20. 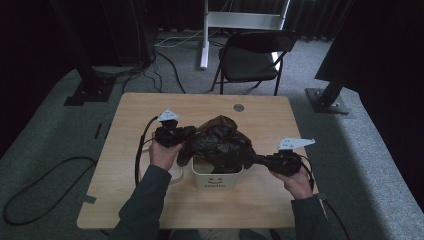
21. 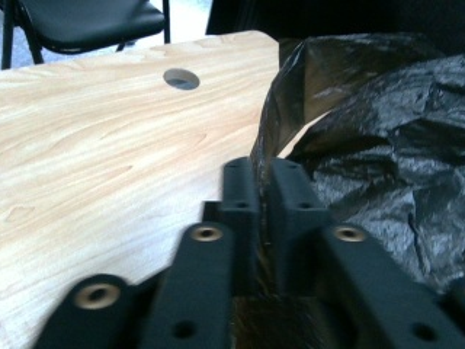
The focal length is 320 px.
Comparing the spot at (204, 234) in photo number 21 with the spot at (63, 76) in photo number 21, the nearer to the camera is the spot at (204, 234) in photo number 21.
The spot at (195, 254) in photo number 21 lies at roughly 6.6 centimetres from the camera.
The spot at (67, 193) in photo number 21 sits 27.2 centimetres from the camera.
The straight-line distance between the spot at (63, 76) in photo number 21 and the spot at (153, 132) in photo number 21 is 13.5 centimetres.
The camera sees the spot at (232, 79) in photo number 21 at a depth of 46.6 centimetres.
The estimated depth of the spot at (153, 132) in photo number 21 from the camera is 34.8 centimetres.
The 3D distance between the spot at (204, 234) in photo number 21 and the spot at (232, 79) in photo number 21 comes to 42.1 centimetres.
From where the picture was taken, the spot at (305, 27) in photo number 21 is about 127.6 centimetres away.
